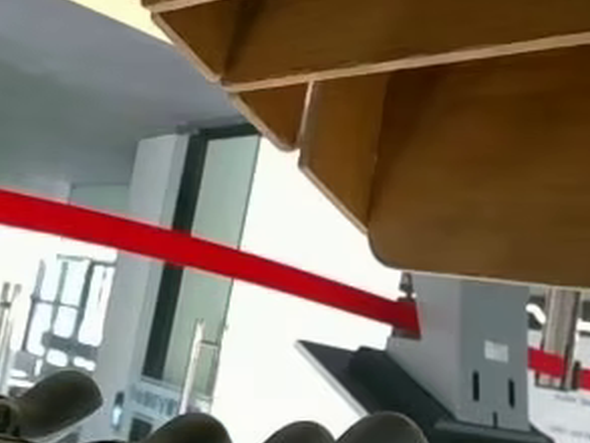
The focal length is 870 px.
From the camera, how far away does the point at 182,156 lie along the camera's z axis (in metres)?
4.04

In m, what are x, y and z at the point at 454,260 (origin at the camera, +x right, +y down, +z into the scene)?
(0.035, 0.009, 0.199)

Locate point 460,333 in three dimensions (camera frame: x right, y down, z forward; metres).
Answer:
(0.273, 0.189, 1.503)

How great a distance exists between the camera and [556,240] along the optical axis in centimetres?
18.4

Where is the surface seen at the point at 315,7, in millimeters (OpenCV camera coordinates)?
(4, -43, 176)

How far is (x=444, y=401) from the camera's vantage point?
1470 mm

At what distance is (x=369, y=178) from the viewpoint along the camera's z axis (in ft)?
0.72

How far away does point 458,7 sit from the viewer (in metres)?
0.15

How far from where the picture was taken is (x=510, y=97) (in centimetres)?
20.2

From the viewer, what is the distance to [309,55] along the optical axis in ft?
0.57

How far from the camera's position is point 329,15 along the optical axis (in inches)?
6.79

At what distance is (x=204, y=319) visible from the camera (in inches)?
146.42
